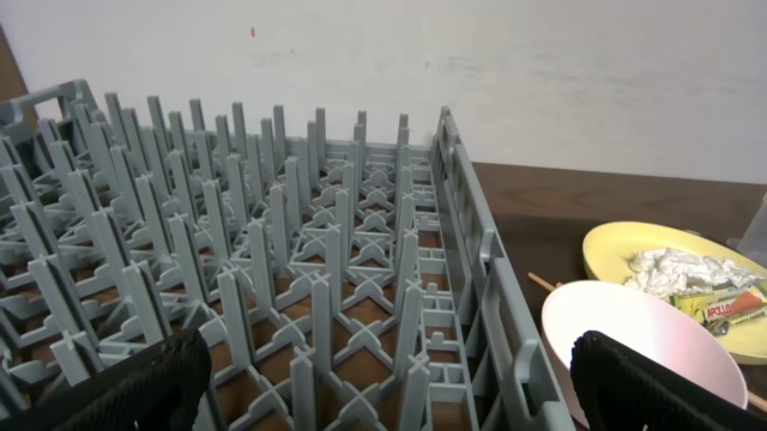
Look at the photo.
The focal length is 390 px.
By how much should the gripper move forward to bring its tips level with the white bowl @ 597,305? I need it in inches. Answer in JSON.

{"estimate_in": 6.6}

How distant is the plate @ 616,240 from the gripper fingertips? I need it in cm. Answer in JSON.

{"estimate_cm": 41.1}

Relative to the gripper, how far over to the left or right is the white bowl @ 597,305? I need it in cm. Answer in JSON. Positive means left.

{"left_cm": -16.3}

